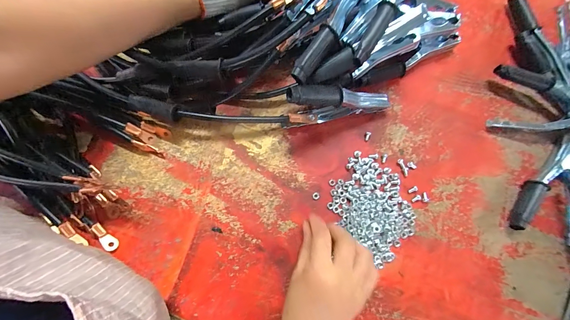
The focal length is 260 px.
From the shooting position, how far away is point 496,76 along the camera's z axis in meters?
0.354

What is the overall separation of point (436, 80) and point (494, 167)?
0.133 m

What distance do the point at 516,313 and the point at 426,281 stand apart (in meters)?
0.107

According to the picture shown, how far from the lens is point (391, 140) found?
34.0 centimetres

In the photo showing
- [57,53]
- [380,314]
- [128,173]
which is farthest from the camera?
[128,173]

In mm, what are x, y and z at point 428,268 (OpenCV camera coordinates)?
(169, 128, 310)

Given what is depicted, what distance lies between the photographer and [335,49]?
276 millimetres

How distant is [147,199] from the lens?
1.077ft

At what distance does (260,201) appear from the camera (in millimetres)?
327

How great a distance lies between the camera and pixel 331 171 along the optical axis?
1.088ft

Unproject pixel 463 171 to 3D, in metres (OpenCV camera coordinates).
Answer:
(0.224, 0.015, 0.331)

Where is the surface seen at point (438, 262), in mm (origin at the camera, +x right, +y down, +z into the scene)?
(183, 122, 312)

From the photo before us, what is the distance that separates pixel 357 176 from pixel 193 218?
0.208 m

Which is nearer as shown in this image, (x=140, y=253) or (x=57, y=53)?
(x=57, y=53)

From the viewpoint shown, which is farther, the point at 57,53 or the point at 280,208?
the point at 280,208

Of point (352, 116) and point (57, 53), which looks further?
point (352, 116)

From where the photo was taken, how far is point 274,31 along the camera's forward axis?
30.7 cm

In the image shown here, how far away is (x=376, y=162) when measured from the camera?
330 mm

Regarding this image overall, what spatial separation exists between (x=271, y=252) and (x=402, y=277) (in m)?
0.157

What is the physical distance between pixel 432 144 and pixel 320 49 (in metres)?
0.193

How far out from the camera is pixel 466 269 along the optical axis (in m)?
0.310

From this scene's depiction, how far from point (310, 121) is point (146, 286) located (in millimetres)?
247

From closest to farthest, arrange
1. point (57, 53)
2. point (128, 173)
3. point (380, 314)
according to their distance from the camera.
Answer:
point (57, 53)
point (380, 314)
point (128, 173)
